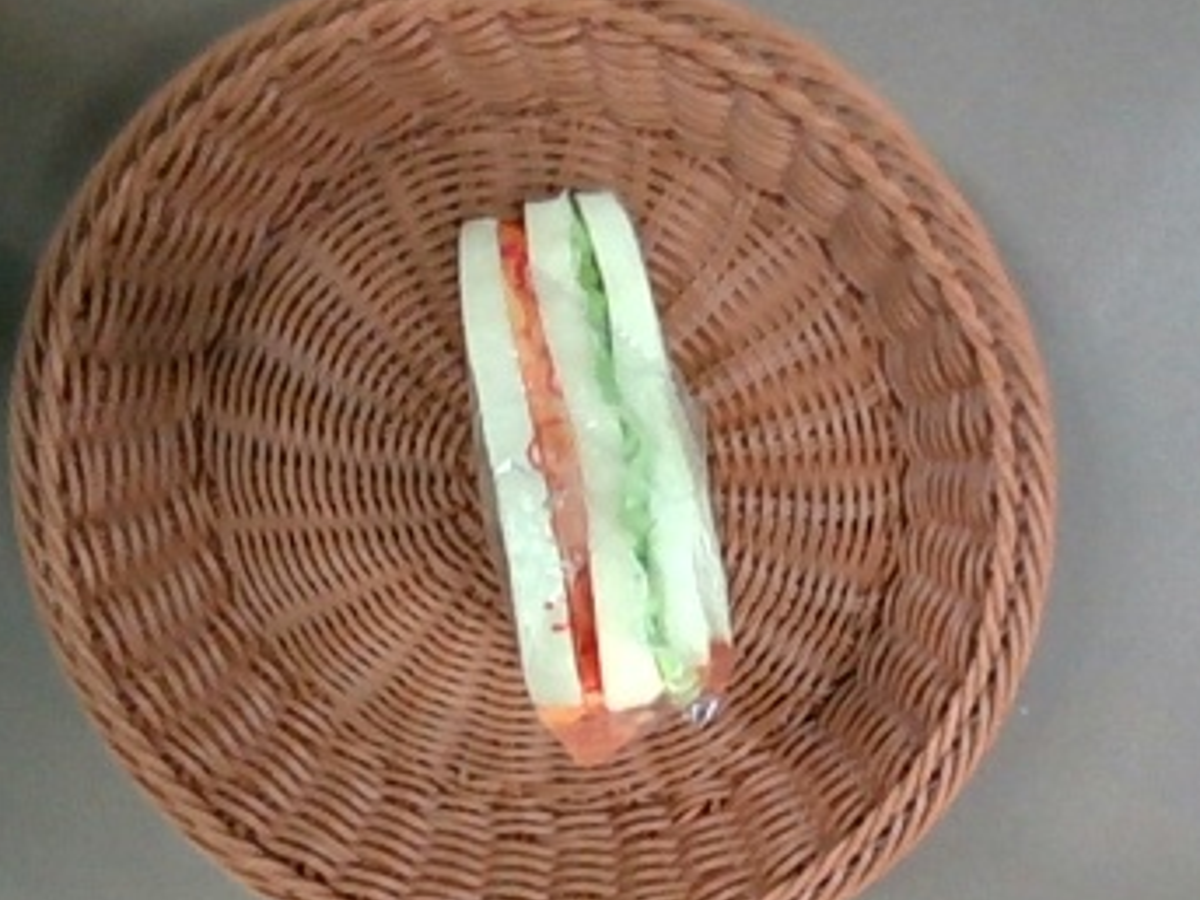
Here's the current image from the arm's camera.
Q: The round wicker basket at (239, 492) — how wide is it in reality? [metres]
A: Looks like 0.285 metres.
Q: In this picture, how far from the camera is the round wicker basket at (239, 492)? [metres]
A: The round wicker basket at (239, 492) sits about 0.419 metres away.
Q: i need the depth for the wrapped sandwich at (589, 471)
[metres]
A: I'd estimate 0.324 metres.
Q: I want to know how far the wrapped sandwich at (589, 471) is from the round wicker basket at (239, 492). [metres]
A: ~0.150 metres
